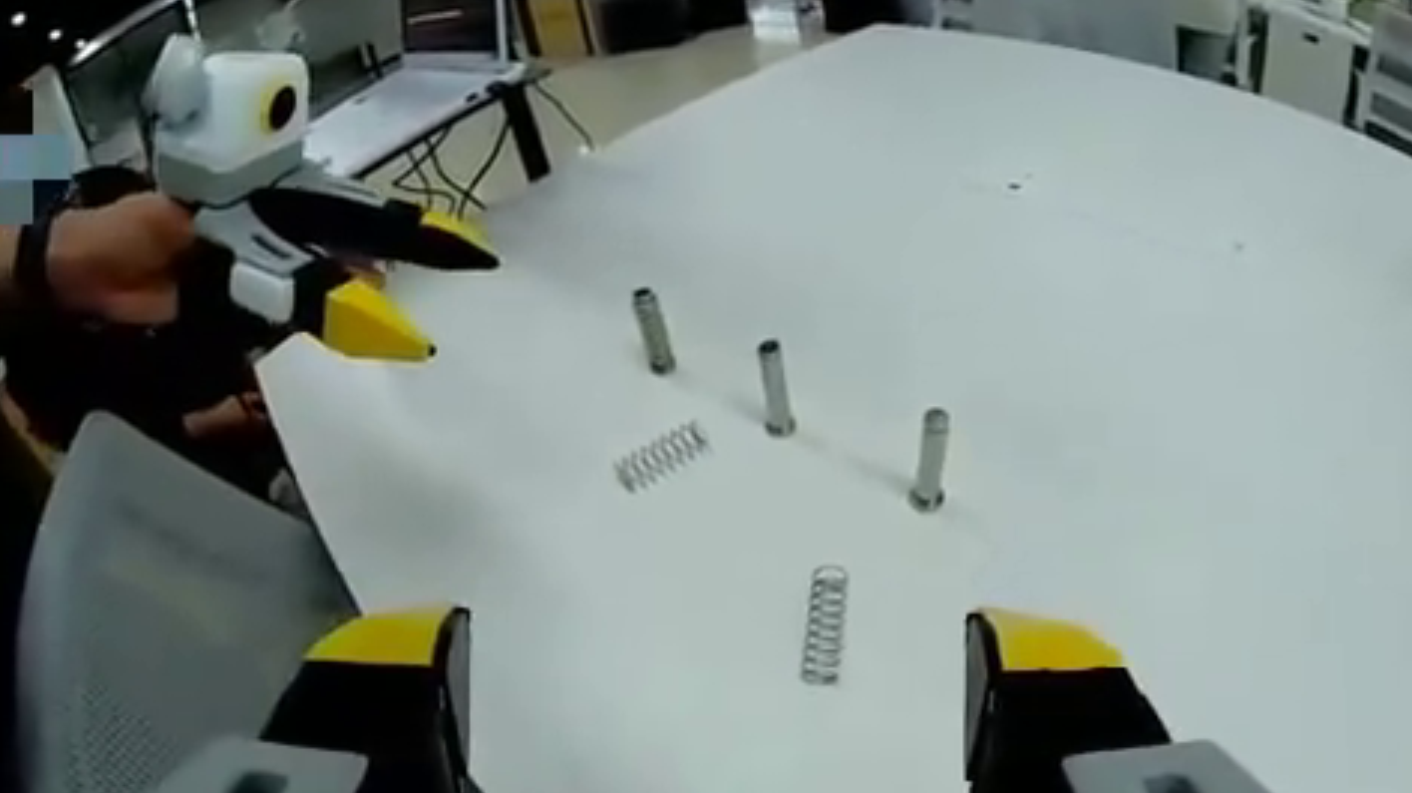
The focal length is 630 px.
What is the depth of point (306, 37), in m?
4.346
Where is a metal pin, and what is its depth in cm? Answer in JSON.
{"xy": [928, 489], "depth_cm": 28.1}
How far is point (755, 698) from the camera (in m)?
0.231
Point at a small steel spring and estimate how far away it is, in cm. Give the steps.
Location: (650, 465)
Endpoints: (619, 480), (703, 434)
Apparent size = √((703 − 619)² + (480 − 434)²) = 96 px
True size ≈ 5.4 cm
Depth = focal length × true size ÷ apparent size = 630 × 5.4 ÷ 96 = 35.4 cm
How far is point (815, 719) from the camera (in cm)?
21.9
